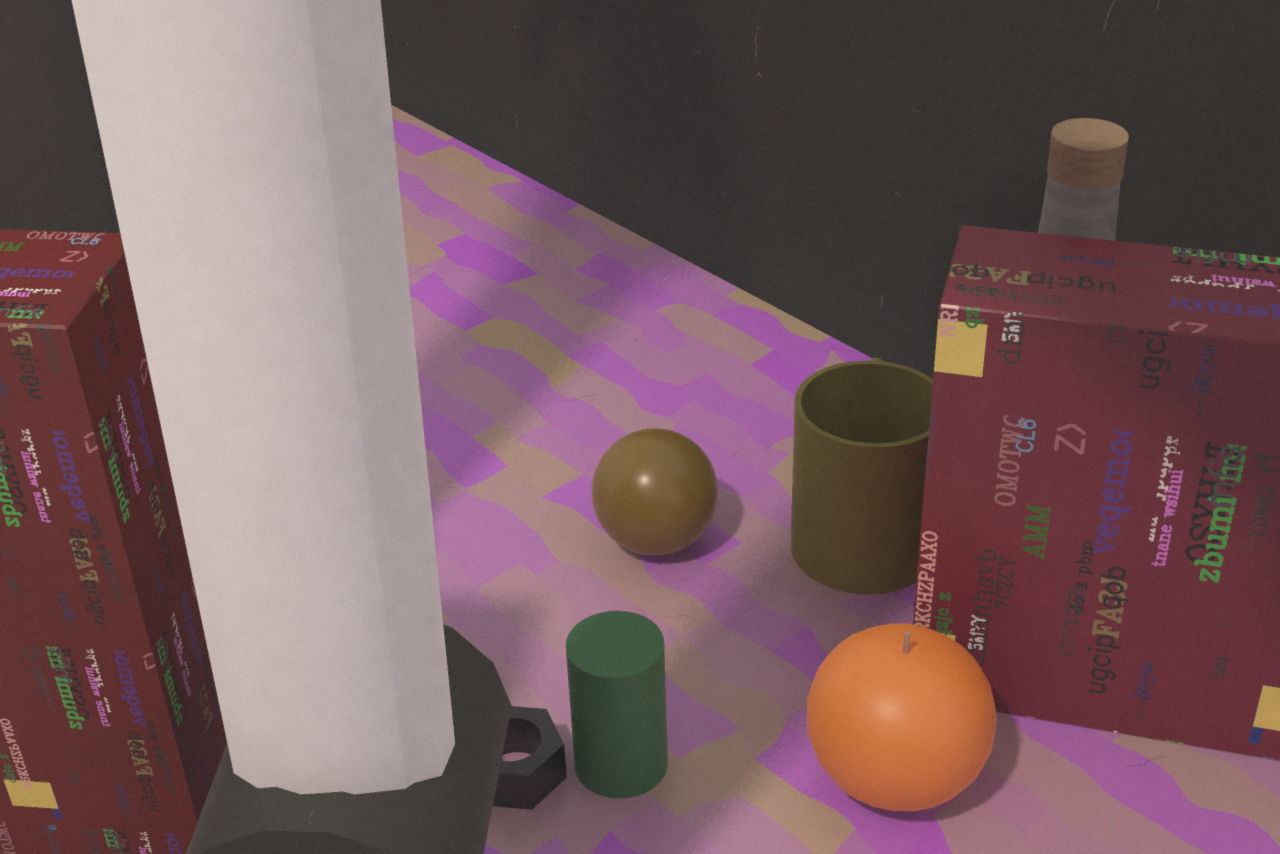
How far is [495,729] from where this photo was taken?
0.54 m

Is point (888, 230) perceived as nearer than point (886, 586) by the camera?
No

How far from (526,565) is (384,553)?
38.6 cm

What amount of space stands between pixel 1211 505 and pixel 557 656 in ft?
0.97

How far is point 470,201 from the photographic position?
1143 millimetres

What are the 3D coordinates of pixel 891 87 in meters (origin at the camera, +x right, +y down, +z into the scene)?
(0.142, -0.192, 0.949)

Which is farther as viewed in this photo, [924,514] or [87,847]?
[924,514]

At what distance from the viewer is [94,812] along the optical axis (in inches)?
22.56

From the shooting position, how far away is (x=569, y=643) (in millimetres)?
675

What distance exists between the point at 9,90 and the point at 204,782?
9.47 inches

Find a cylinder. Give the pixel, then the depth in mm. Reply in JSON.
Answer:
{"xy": [618, 703], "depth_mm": 666}

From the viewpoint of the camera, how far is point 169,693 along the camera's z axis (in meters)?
0.54

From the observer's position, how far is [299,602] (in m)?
0.43

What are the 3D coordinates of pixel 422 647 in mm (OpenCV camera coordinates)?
(-61, 62, 468)

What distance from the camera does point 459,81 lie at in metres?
1.30

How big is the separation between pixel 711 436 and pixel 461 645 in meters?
0.38

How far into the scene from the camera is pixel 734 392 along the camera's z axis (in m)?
0.94

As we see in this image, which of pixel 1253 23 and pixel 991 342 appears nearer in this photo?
pixel 991 342
